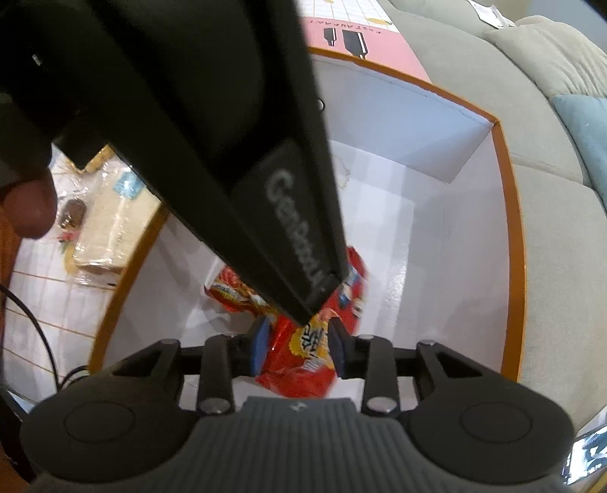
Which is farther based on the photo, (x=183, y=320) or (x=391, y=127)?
(x=391, y=127)

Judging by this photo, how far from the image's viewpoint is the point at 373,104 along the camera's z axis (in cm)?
23.1

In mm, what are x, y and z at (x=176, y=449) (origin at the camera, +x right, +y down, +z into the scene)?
(-23, 36, 40)

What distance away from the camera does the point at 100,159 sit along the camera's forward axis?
0.863 ft

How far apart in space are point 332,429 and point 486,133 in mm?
270

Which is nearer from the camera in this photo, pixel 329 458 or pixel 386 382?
pixel 329 458

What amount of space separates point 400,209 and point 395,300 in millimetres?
93

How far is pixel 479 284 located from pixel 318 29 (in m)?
0.554

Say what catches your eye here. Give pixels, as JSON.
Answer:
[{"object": "red snack bag", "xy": [303, 352]}]

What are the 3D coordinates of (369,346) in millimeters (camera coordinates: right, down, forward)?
(23, 30, 90)

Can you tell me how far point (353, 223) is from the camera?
25.9 cm

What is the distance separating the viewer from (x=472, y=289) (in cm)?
18.2

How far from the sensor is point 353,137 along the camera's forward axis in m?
0.276

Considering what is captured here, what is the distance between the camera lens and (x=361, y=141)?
27.8 cm

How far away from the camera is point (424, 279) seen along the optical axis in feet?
0.787

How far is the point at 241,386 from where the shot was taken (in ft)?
0.640

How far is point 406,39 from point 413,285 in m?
0.586

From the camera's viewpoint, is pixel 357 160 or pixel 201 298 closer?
pixel 201 298
